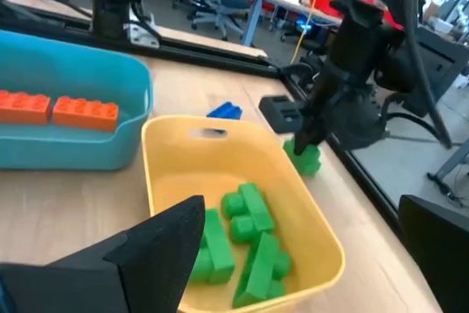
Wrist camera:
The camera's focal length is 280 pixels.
Quick one: is the orange block @ (81, 113) under 0.02 m wide? Write 1 for yes and 0 for no. -> 0
Not the pixel distance, the real one: how far is the blue block @ (227, 111) from the green block @ (305, 162)? -> As the crow flies, the blue block @ (227, 111) to the green block @ (305, 162) is 0.146 m.
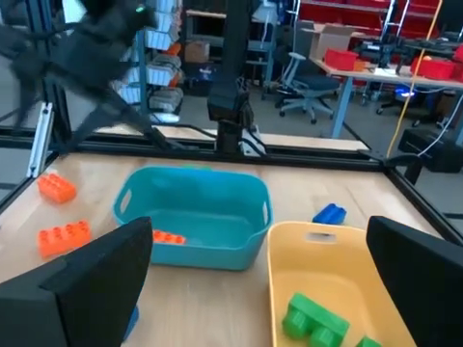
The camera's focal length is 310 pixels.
Not the pixel distance, the real one: how far is the green block @ (309, 319) from the blue block @ (332, 215)? -> As the crow flies, the green block @ (309, 319) to the blue block @ (332, 215) is 0.219 m.
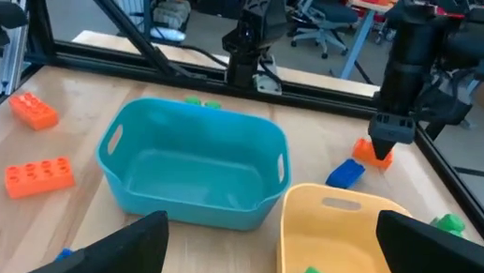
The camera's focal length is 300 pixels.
Not the pixel distance, the real one: how far is the orange block @ (35, 177) from the blue block @ (345, 174)? -> As the crow flies, the orange block @ (35, 177) to the blue block @ (345, 174) is 0.393 m.
